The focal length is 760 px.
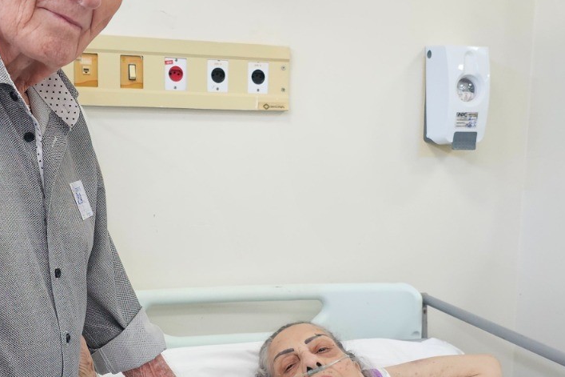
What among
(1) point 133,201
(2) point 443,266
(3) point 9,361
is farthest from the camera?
(2) point 443,266

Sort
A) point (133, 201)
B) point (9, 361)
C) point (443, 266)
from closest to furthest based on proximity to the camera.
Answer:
point (9, 361) → point (133, 201) → point (443, 266)

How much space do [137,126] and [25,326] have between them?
1.09 m

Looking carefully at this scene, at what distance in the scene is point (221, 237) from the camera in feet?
7.44

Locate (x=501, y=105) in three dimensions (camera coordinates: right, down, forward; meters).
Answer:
(0.72, -0.27, 2.59)

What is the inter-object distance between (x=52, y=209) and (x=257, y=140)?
113 centimetres

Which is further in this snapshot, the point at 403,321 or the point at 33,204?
the point at 403,321

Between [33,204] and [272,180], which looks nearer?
[33,204]

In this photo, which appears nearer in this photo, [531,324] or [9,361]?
[9,361]

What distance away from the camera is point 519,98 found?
2606 millimetres

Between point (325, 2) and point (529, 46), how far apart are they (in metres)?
0.74

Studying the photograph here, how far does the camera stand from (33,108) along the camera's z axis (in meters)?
1.29

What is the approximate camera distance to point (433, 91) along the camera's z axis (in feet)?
7.99

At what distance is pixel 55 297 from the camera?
119cm

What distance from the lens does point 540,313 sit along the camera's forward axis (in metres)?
2.52

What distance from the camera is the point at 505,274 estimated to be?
2.63m

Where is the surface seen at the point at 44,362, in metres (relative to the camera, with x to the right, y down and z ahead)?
(-0.38, 0.27, 1.16)

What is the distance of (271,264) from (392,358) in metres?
0.48

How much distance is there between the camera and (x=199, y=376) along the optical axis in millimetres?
1938

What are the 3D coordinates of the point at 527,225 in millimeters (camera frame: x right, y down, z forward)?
(823, 130, 2611)

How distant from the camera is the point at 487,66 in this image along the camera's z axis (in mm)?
2424

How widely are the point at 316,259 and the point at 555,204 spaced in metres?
0.79

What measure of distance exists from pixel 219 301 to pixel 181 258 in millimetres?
169
